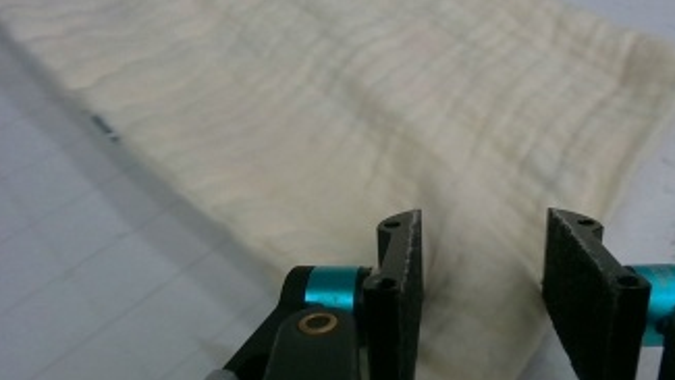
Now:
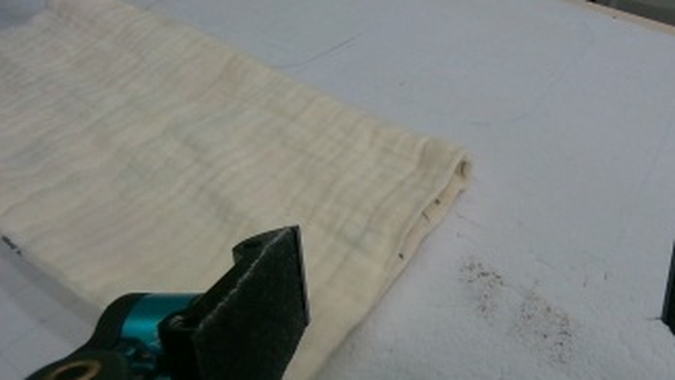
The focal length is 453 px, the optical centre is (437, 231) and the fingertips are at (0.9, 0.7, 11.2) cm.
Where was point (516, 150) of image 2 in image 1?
out of view
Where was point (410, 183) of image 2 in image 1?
[616, 106]
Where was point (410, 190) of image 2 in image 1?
[618, 115]
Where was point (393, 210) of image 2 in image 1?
[599, 144]
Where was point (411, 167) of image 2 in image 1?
[612, 81]
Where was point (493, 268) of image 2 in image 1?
out of view
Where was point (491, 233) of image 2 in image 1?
out of view
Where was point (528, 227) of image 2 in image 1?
out of view
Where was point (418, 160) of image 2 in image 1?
[622, 73]
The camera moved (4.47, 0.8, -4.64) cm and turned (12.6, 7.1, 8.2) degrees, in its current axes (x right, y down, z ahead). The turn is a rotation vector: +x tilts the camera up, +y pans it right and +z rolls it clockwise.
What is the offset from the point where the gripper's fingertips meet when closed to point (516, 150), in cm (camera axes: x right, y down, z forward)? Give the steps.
In image 1: out of view, so can't triangulate
Depth by eye ≈ 23.3 cm
Right of the camera = (x - centre x) × depth / focal length = (516 - 437) × 23.3 / 453 = 4.1 cm
Down from the camera = (y - centre y) × depth / focal length = (150 - 231) × 23.3 / 453 = -4.2 cm
Offset = (right, down, depth) - fingertips = (4.1, -4.2, 23.3) - (0.9, 0.7, 11.2) = (3.2, -4.9, 12.1) cm
Between the fingers? no
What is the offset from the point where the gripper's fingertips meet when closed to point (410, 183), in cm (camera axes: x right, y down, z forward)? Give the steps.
In image 1: (616, 106)
Lens distortion: small
Without the rotation = (616, 106) rotated by (-12.6, -7.1, -8.2) degrees = (537, 193)
Shift in x = 537 - 410 = 127 px
Pixels from centre = 537 - 437 = 100 px
Depth = (focal length × move right - pixels from centre × move ahead) / shift = (453 × 4.47 - 100 × (-4.64)) / 127 = (2024.91 - (-464)) / 127 = 2488.91 / 127 = 19.6 cm
Right of the camera = (x - centre x) × depth / focal length = (410 - 437) × 19.6 / 453 = -1.2 cm
Down from the camera = (y - centre y) × depth / focal length = (183 - 231) × 19.6 / 453 = -2.1 cm
Offset = (right, down, depth) - fingertips = (-1.2, -2.1, 19.6) - (0.9, 0.7, 11.2) = (-2.1, -2.8, 8.4) cm
Between the fingers? no
